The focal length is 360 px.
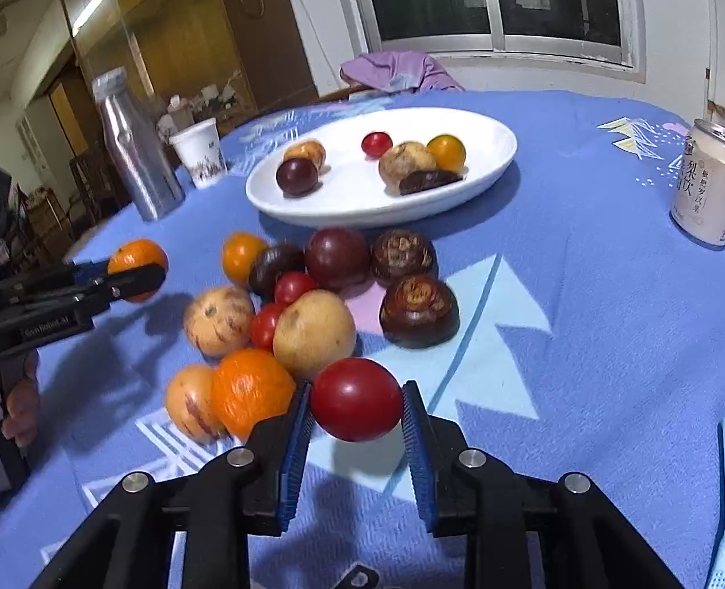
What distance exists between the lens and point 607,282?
184 mm

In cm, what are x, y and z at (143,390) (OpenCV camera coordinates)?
(-14.7, 6.4, 19.9)

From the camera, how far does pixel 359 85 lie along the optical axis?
3.602ft

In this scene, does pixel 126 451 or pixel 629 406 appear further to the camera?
pixel 126 451

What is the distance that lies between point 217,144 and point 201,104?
1357 millimetres

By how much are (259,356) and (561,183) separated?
288 mm

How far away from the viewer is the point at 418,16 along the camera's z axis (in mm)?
1150

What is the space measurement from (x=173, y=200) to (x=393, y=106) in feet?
1.19

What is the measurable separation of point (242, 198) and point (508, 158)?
0.943ft

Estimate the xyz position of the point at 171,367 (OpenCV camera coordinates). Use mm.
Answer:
(-128, 49, 211)

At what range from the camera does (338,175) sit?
1.138 feet

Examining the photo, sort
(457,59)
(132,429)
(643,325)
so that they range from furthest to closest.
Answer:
(457,59) → (132,429) → (643,325)

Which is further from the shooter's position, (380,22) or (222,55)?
(380,22)

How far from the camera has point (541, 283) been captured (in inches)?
7.73

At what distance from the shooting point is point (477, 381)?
0.16 metres

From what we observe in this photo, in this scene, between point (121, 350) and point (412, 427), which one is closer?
point (412, 427)

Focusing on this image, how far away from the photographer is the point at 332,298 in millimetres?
172

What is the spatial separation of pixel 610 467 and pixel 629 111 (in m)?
0.54

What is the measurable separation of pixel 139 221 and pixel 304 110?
0.39 m

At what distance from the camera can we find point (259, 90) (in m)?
1.12

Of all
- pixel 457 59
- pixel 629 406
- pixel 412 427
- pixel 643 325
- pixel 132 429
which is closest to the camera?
pixel 412 427

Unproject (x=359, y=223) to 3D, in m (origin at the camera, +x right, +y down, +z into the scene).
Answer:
(-0.002, -0.049, 0.240)

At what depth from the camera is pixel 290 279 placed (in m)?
0.21
